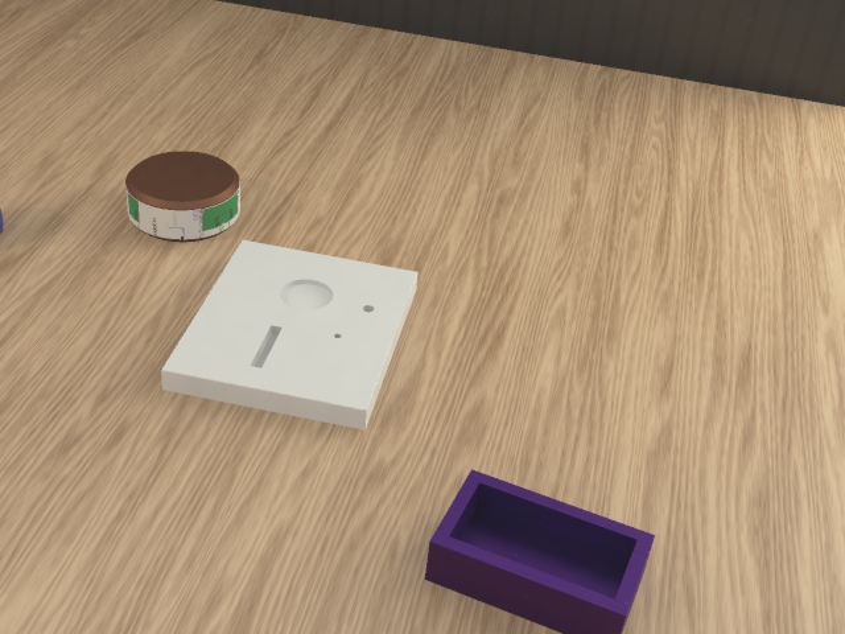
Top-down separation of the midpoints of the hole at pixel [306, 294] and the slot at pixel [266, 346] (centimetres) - 6.4 cm
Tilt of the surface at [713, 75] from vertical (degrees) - 0 deg
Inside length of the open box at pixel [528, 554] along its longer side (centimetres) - 9.1 cm
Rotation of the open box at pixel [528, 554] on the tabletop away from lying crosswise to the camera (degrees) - 23 deg
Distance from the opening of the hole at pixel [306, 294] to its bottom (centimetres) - 0.4 cm
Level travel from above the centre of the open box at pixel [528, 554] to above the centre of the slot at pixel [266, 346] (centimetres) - 23.3 cm
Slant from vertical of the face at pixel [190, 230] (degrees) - 0 deg
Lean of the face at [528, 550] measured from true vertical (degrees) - 90 deg
